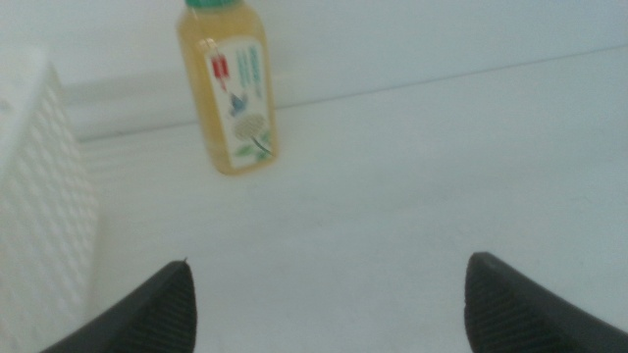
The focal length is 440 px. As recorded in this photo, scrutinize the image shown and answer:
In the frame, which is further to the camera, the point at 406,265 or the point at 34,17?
the point at 34,17

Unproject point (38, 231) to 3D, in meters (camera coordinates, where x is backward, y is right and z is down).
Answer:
(-0.247, -0.155, 0.029)

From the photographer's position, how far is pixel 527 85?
49.7 cm

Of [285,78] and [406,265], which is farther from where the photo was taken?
[285,78]

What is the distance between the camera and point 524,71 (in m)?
0.521

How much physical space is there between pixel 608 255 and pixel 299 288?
0.730 ft

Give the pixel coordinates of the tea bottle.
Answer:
(228,88)

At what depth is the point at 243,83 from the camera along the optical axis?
329 mm

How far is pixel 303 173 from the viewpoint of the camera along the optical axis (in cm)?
40.1

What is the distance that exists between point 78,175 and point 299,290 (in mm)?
185

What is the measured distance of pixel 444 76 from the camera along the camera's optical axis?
0.512 metres

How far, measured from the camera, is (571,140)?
0.421 meters

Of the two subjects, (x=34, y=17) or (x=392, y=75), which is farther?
(x=392, y=75)

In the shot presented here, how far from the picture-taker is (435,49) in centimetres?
48.4

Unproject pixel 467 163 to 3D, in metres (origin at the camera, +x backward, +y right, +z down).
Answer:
(-0.401, 0.134, -0.014)

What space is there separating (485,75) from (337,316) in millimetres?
358

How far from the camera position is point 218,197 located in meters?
0.381

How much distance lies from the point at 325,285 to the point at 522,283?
222 millimetres
